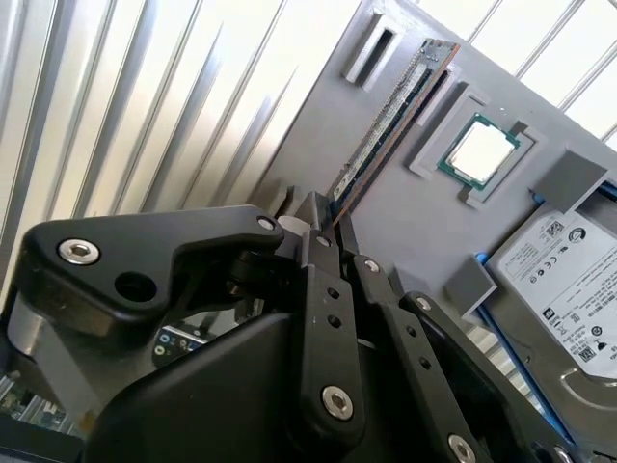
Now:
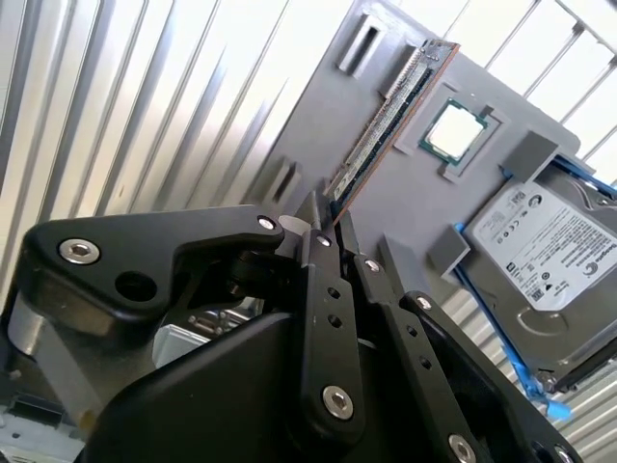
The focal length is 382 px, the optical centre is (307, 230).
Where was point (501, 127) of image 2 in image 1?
[535, 147]
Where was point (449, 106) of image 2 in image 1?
[476, 123]
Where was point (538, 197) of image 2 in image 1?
[581, 230]
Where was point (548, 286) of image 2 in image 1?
[600, 345]
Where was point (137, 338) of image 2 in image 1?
on the gripper
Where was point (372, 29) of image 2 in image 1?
[386, 32]
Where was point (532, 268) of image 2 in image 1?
[578, 319]
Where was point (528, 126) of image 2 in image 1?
[566, 145]
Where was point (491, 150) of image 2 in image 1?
[521, 173]
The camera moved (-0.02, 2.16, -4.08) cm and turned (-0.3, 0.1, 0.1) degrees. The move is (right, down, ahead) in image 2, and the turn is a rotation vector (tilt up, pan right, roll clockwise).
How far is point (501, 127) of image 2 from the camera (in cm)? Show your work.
Same point in image 1: (535, 147)
Lens distortion: small
Corrected for the turn = (535, 147) rotated by (0.3, -0.1, -0.1) degrees = (534, 145)
Disparity in x = 534 - 501 = 33 px
Pixels from centre = 534 - 307 = 227 px
Depth = (focal length * move right - pixels from centre * move ahead) / disparity = (382 * (-0.02) - 227 * (-4.08)) / 33 = (-7.64 - (-926.16)) / 33 = 918.52 / 33 = 27.8 cm
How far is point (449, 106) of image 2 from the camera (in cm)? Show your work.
Same point in image 1: (476, 123)
Lens distortion: small
Corrected for the turn = (476, 123) rotated by (0.3, -0.1, -0.1) degrees = (475, 121)
Disparity in x = 475 - 449 = 26 px
Pixels from centre = 475 - 307 = 168 px
Depth = (focal length * move right - pixels from centre * move ahead) / disparity = (382 * (-0.02) - 168 * (-4.08)) / 26 = (-7.64 - (-685.44)) / 26 = 677.8 / 26 = 26.1 cm
